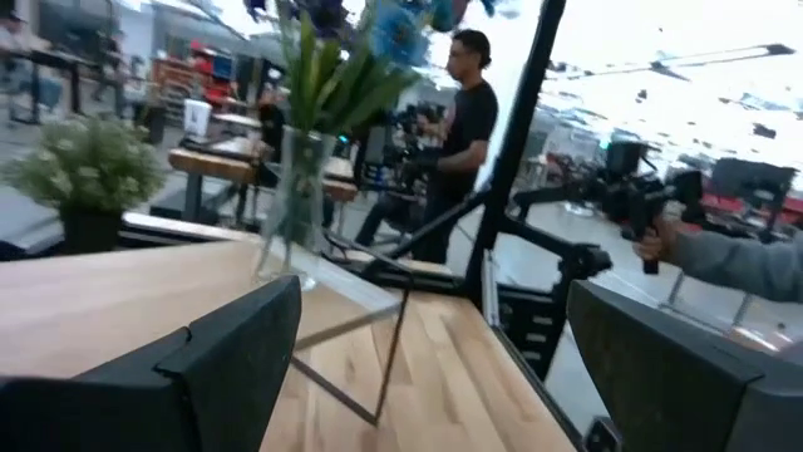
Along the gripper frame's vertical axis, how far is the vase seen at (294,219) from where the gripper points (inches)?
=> It's 2.5 inches down in the gripper's frame.
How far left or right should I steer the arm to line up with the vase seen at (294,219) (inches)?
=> Something like 4.4 inches left.
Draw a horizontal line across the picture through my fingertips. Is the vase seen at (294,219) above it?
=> Yes.
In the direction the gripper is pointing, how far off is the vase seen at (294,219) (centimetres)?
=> Estimated 25.8 centimetres.
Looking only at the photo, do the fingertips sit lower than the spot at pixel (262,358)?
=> No.
